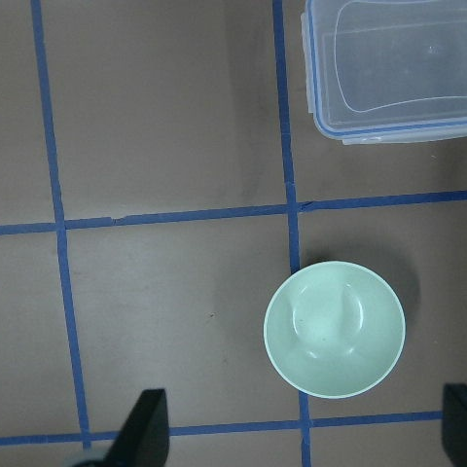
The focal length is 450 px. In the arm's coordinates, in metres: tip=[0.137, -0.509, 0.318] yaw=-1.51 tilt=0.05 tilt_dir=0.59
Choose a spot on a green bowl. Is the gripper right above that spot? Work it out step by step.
Green bowl: at (335, 320)
Going straight down, the gripper lands at: (289, 279)
Error right in the picture ≈ 0.049 m
Error up in the picture ≈ -0.052 m
Picture right, in the arm's axes = (cos(yaw), sin(yaw)) = (cos(-1.51), sin(-1.51)) = (0.061, -0.998)
Picture up, in the arm's axes = (-sin(yaw), cos(yaw)) = (0.998, 0.061)
Move = error right × picture right + error up × picture up = 0.049 × (0.061, -0.998) + (-0.052) × (0.998, 0.061) = (-0.049, -0.052) m
Goal = tip + move = (0.137, -0.509) + (-0.049, -0.052) = (0.088, -0.561) m
Length of the move = √((-0.049)² + (-0.052)²) = 0.071 m
Lined up (within 0.02 m)? 0.071 ≥ 0.02, so no
